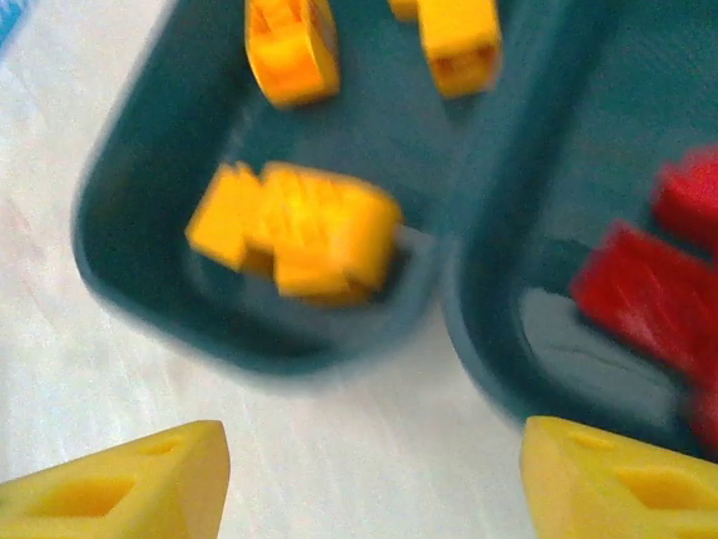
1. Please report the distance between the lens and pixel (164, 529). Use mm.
around 68 mm
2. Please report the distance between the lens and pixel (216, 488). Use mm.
around 88 mm
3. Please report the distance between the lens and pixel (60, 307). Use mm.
around 296 mm
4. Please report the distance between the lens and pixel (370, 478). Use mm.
around 208 mm
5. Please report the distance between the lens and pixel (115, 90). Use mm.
around 329 mm
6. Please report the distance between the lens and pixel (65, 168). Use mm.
around 326 mm
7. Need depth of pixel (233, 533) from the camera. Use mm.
around 223 mm
